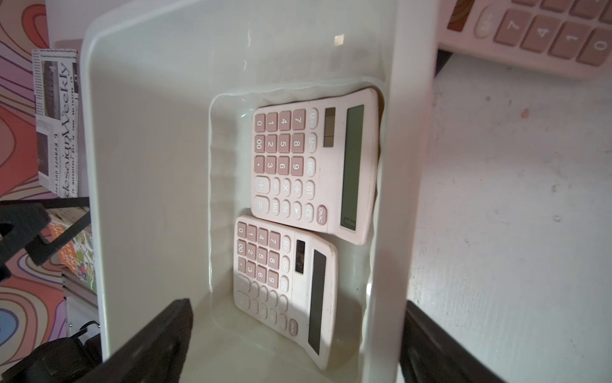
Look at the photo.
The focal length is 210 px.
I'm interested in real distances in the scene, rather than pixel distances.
The distance separating pixel (172, 88) and pixel (499, 237) is roughly 0.303 m.
The distance separating pixel (375, 283) and pixel (452, 91) is roughly 0.181 m.
The distance separating pixel (203, 17) and pixel (96, 254) is roughly 0.177 m.
From where the picture was taken, pixel (285, 171) is about 0.216 m away.
